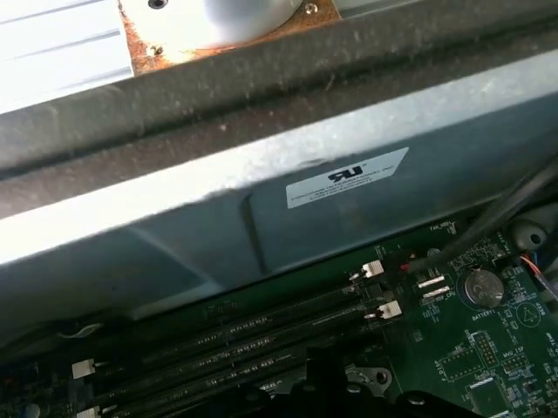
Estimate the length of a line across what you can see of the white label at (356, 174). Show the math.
True size: about 3.1 cm
Edge pixels: (287, 197), (401, 160)
Apparent size = sqrt((401 - 287)^2 + (197 - 160)^2) = 120 px
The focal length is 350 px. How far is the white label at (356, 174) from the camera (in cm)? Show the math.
Distance from the camera = focal length * true size / apparent size = 350 * 3.1 / 120 = 9.0 cm
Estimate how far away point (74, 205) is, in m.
0.039
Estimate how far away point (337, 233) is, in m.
0.143
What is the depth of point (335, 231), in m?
0.138
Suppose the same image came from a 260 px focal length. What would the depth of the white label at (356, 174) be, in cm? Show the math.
Distance from the camera = focal length * true size / apparent size = 260 * 3.1 / 120 = 6.7 cm
